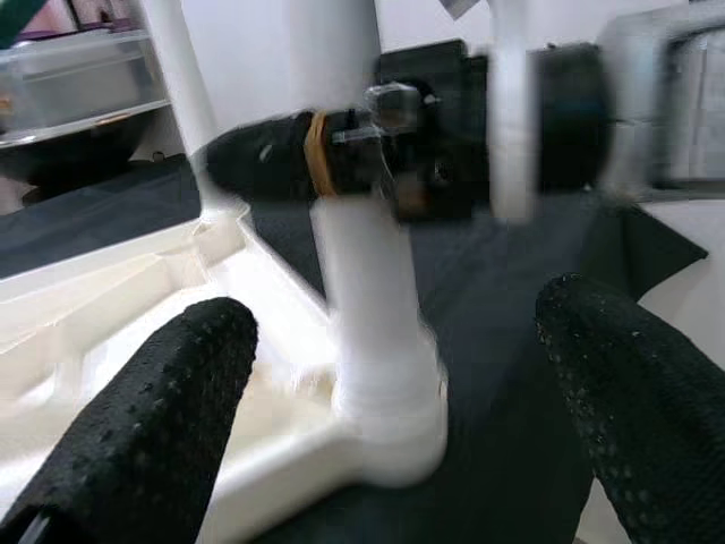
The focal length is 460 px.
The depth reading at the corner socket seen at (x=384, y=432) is 20.6 cm.
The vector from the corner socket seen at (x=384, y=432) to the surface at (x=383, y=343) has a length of 4.0 cm.
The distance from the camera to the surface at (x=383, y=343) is 20.4 cm.
